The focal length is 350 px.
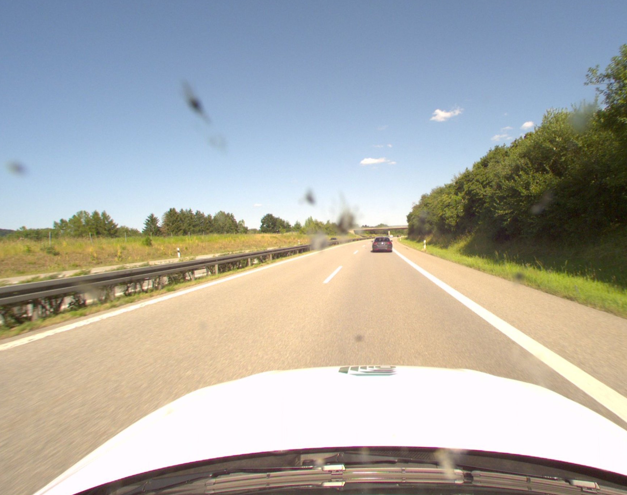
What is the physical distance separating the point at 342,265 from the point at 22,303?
40.3 ft

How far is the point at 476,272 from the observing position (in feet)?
43.2

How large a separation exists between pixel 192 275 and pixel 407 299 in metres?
8.57

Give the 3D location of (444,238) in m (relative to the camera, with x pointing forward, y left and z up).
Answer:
(40.47, -15.86, 1.03)

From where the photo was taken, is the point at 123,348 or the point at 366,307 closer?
the point at 123,348

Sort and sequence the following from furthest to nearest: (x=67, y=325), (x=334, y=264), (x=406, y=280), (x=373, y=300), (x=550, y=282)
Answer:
(x=334, y=264)
(x=406, y=280)
(x=550, y=282)
(x=373, y=300)
(x=67, y=325)

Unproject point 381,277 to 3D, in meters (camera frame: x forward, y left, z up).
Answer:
(12.32, -2.46, -1.06)

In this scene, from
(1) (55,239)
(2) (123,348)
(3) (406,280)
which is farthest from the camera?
(1) (55,239)

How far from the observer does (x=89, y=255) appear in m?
32.5

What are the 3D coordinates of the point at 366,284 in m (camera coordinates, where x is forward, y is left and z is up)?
(10.84, -1.71, -1.12)

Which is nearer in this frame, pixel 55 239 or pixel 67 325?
pixel 67 325

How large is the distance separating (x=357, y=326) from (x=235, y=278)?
8095mm

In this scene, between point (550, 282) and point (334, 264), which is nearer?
point (550, 282)

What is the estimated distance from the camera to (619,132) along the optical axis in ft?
30.8

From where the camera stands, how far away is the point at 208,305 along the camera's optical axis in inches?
315

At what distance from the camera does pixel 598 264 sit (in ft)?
38.7

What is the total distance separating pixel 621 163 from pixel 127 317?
14.0 meters

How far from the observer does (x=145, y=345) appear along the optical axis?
5.34 meters

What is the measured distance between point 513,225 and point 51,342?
2141cm

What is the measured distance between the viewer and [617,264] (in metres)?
11.2

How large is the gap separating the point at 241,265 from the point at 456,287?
12382 mm

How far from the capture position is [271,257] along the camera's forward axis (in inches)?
924

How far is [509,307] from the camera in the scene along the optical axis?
22.2 ft
